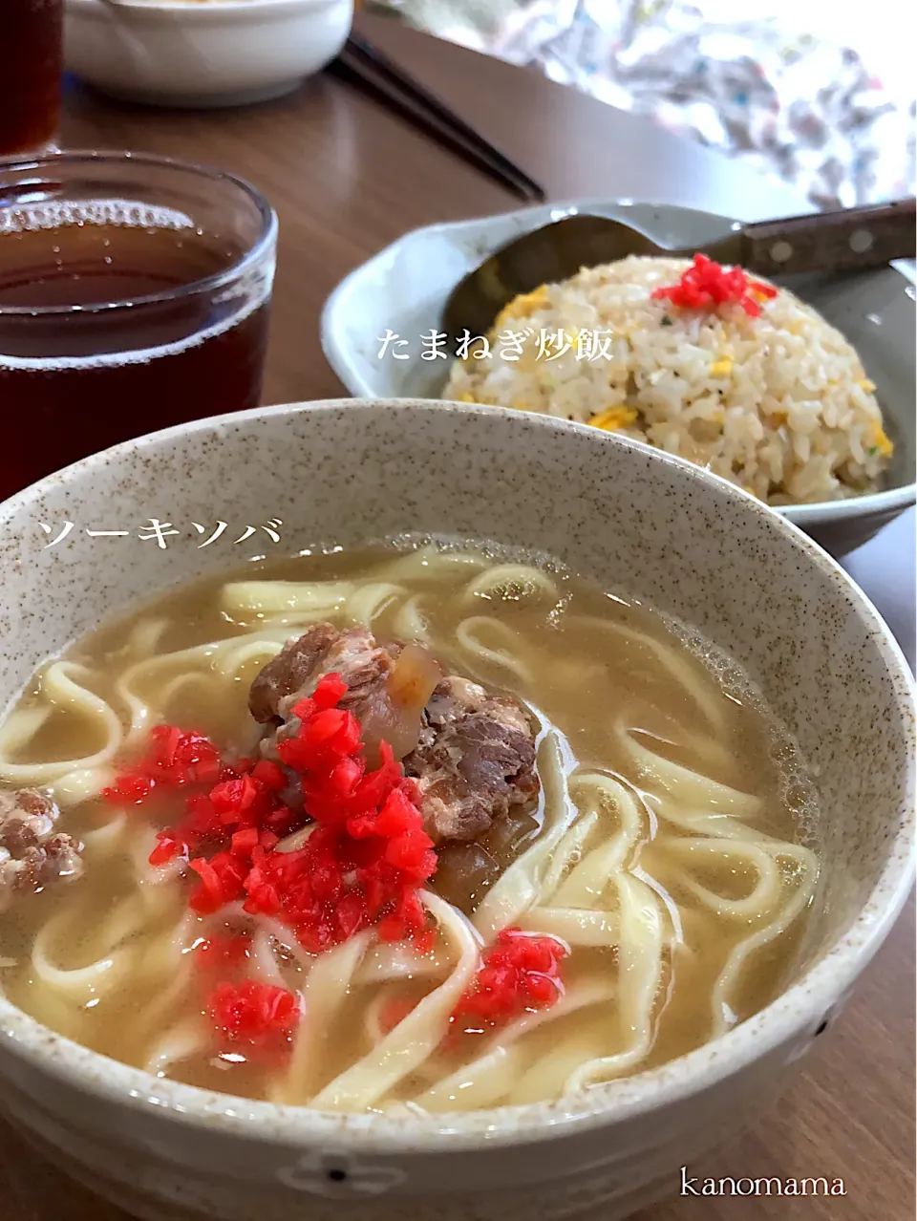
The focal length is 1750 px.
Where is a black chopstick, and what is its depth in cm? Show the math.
Location: (430, 113)
Edges: (345, 49), (544, 198)
Span in pixels = √((544 - 345)² + (198 - 49)²) = 249 px
Real span ≈ 10.5 cm
Distance = focal length × real span / span in pixels = 1750 × 10.5 / 249 = 73.8 cm
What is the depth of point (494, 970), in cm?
41.8
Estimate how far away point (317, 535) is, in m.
0.495
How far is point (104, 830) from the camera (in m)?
0.439
